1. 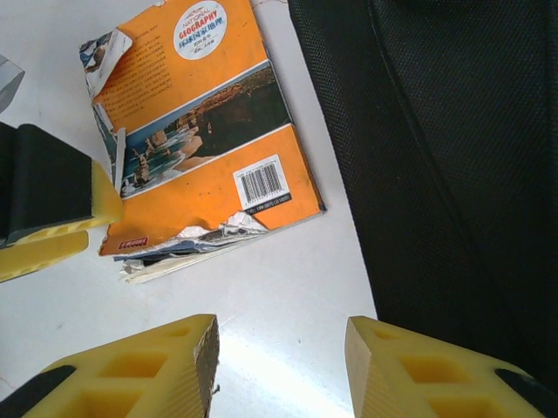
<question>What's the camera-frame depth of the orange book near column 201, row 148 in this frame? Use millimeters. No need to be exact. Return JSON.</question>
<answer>{"value_mm": 253}</answer>
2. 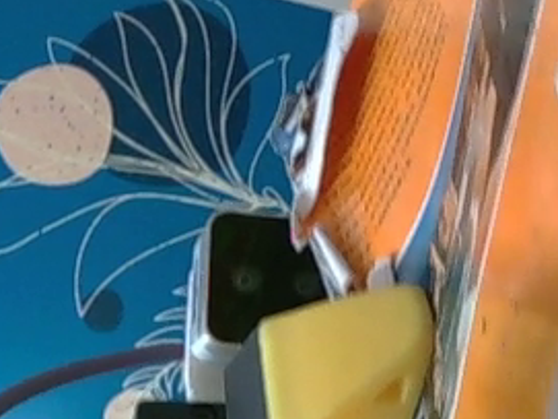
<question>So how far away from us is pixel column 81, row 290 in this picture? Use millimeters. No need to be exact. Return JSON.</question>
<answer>{"value_mm": 708}</answer>
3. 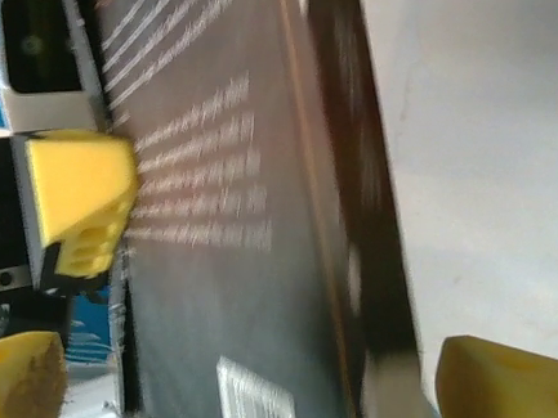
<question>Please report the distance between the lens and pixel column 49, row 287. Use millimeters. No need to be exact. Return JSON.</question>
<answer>{"value_mm": 172}</answer>
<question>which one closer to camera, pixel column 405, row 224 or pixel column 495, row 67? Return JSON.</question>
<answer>{"value": "pixel column 495, row 67"}</answer>
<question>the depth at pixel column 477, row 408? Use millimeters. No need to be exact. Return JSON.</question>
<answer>{"value_mm": 85}</answer>
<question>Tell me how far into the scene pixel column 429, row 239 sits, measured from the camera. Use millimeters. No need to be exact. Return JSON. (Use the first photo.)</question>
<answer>{"value_mm": 99}</answer>
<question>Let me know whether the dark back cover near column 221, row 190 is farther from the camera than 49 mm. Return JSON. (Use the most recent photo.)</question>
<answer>{"value": true}</answer>
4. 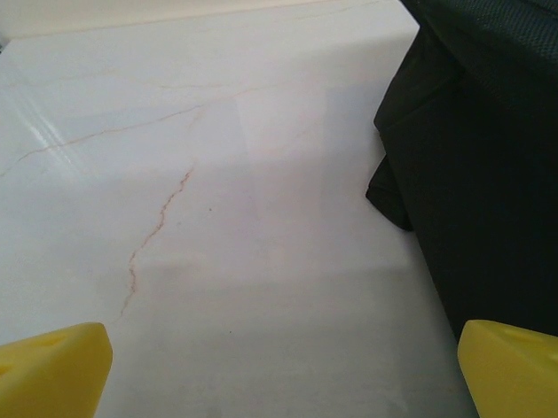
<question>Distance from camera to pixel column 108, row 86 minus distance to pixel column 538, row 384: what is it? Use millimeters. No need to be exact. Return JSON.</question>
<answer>{"value_mm": 230}</answer>
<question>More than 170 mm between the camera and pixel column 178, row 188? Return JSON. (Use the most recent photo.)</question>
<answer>{"value": true}</answer>
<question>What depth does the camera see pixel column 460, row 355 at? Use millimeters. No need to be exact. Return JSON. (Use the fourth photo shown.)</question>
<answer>{"value_mm": 95}</answer>
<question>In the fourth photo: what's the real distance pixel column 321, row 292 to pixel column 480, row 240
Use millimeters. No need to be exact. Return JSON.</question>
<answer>{"value_mm": 72}</answer>
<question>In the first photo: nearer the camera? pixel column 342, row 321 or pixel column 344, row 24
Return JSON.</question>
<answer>{"value": "pixel column 344, row 24"}</answer>
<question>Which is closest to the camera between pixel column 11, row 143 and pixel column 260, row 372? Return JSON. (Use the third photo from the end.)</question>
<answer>{"value": "pixel column 260, row 372"}</answer>
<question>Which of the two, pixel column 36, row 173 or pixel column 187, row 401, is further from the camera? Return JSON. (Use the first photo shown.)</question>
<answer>{"value": "pixel column 36, row 173"}</answer>
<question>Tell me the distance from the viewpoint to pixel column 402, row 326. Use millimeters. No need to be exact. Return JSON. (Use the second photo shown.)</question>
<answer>{"value_mm": 143}</answer>
